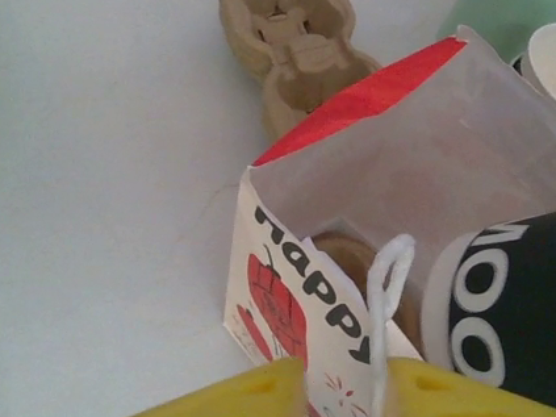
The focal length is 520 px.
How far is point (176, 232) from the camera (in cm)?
41.5
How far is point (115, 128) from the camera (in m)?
0.443
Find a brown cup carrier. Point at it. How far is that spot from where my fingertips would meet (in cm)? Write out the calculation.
Where the fingertips would meet: at (344, 383), depth ≈ 9.4 cm
Brown cup carrier: at (284, 7), depth ≈ 47.8 cm
Ahead = object depth − fingertip depth = 47.8 − 9.4 = 38.4 cm
Right of the fingertips ≈ -4.9 cm
Down from the fingertips ≈ -20.5 cm
Total distance = √(ahead² + right² + down²) = √(38.4² + (-4.9)² + (-20.5)²) = 43.8 cm
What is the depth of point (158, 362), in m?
0.372
